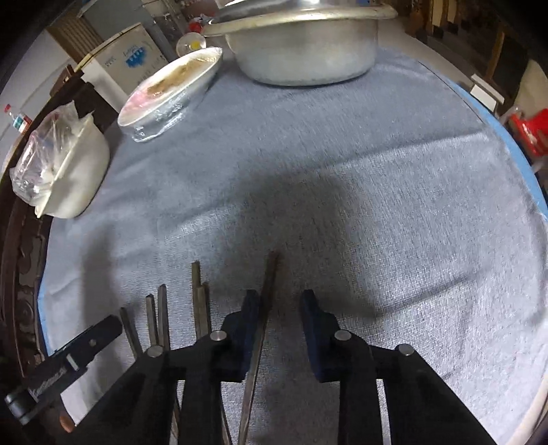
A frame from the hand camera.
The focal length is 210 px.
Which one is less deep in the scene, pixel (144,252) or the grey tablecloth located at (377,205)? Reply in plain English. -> That's the grey tablecloth located at (377,205).
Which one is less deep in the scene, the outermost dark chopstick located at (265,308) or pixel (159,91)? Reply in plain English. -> That's the outermost dark chopstick located at (265,308).
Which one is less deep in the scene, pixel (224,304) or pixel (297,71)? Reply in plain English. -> That's pixel (224,304).
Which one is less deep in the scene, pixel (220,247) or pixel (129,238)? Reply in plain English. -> That's pixel (220,247).
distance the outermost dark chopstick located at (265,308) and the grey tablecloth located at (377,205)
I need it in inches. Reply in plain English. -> Around 4.0 inches, point to point.
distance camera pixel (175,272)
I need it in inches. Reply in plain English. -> The depth is 6.0 inches.
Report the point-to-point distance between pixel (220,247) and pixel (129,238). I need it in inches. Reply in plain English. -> Roughly 4.5 inches.
